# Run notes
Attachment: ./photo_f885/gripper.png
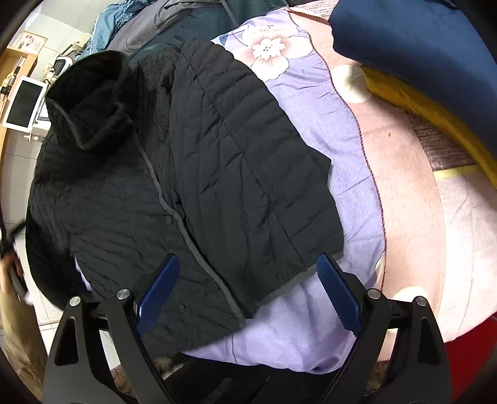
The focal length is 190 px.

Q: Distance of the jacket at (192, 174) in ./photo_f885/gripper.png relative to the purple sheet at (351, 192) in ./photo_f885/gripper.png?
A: 20.8 cm
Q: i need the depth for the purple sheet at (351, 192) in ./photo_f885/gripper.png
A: 20.7 cm
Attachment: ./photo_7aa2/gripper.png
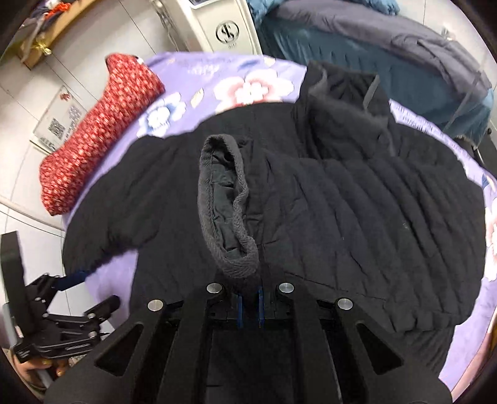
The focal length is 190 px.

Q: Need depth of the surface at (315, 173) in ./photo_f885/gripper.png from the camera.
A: 20.8 cm
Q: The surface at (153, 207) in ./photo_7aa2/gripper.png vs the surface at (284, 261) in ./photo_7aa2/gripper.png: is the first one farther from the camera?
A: Yes
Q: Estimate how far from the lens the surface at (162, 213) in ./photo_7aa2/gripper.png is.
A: 22.9 cm
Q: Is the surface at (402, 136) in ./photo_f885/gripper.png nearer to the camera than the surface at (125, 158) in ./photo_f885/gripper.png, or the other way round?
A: The surface at (402, 136) in ./photo_f885/gripper.png
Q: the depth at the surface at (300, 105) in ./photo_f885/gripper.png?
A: 24.0 cm
